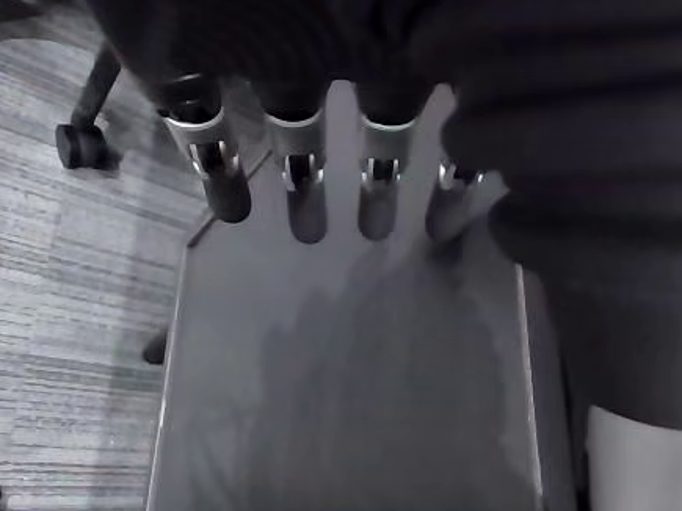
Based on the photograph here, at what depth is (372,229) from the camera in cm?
18.1

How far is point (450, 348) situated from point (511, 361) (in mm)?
25

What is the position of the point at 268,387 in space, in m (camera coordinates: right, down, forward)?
(-0.037, 0.069, 0.249)

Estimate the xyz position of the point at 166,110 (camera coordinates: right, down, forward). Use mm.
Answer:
(-41, -35, 125)

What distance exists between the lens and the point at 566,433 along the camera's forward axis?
0.321 ft

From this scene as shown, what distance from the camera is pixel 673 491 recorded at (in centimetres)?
5.9

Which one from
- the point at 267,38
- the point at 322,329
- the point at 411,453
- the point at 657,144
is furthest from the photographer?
the point at 322,329

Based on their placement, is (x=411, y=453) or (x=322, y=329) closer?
(x=411, y=453)

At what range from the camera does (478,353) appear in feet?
0.419

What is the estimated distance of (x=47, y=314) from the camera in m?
0.583

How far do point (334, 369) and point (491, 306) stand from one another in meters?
0.088

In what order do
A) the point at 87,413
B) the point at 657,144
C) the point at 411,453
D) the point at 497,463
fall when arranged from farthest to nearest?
1. the point at 87,413
2. the point at 411,453
3. the point at 497,463
4. the point at 657,144

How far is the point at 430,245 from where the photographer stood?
15.9 centimetres

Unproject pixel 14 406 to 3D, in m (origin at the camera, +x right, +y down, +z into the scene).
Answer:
(-0.343, 0.163, 0.541)

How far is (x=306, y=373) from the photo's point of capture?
21.6cm

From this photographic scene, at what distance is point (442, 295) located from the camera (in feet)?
0.482

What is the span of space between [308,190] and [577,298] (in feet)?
0.429

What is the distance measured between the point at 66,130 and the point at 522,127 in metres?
0.696

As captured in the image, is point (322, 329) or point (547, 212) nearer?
point (547, 212)

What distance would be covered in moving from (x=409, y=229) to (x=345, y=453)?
0.087 metres

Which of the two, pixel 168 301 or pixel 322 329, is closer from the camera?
pixel 322 329

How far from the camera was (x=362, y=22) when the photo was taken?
0.214 feet
